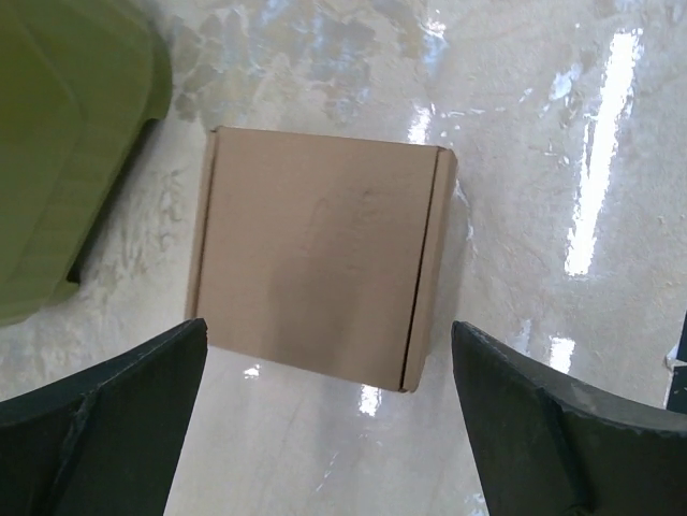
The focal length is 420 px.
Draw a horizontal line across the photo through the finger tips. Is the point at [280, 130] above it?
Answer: yes
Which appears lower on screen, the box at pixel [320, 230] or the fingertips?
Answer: the fingertips
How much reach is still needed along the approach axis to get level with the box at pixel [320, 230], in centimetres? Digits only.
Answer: 4.9
